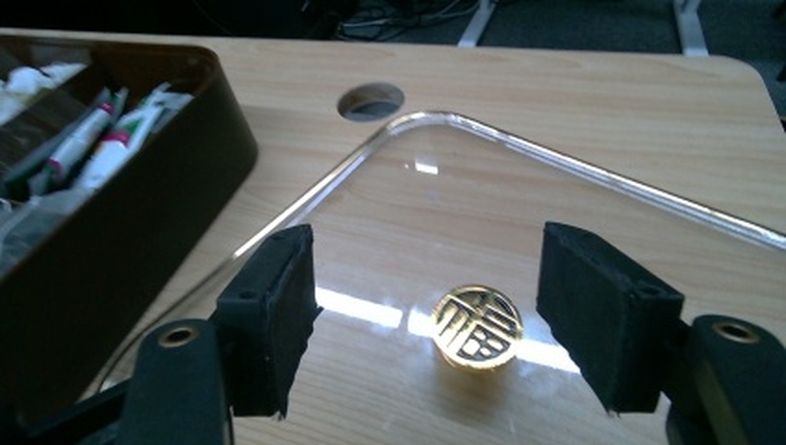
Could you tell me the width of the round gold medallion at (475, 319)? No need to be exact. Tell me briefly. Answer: The estimated width of the round gold medallion at (475, 319) is 3 centimetres.
